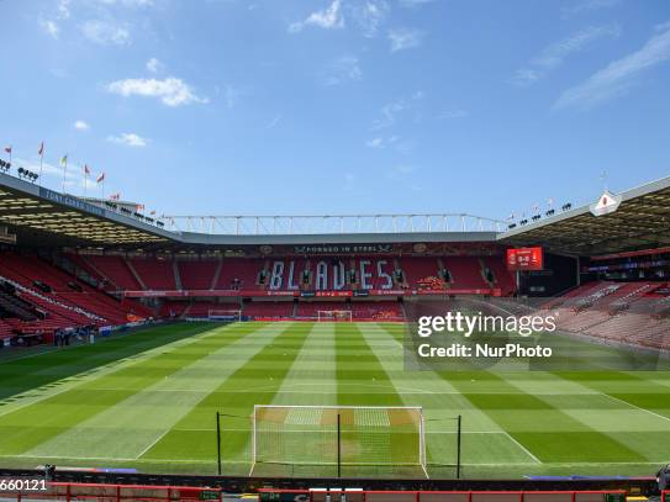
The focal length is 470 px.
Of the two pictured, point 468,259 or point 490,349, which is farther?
point 468,259

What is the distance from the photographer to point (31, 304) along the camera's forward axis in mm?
41566

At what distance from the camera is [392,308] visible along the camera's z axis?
63799 mm

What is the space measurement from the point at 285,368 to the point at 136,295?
39.6 m

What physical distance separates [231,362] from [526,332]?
57.2 feet

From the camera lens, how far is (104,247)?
198ft

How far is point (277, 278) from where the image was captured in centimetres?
6745

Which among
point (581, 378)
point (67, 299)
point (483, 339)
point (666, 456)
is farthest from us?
point (67, 299)

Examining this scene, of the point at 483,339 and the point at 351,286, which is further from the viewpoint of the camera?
the point at 351,286

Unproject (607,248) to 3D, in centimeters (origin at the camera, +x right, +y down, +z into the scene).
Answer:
(2981, -25, 5149)

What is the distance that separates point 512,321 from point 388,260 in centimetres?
5209

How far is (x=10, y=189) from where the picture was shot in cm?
2748

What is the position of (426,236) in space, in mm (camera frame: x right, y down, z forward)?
(11774, -1889, 60766)

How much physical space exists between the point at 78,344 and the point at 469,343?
30.5 metres

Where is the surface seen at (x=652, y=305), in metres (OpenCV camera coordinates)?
(26.57, 4.56, 39.46)

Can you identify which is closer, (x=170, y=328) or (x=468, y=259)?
(x=170, y=328)

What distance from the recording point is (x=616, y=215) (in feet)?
118

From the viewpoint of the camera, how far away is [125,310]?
55187mm

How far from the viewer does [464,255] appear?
69.4 m

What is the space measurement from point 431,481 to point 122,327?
42590 mm

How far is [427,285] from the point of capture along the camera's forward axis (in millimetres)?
64669

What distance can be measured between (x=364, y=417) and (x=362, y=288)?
48.8 meters

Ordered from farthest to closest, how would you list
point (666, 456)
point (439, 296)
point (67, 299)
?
1. point (439, 296)
2. point (67, 299)
3. point (666, 456)
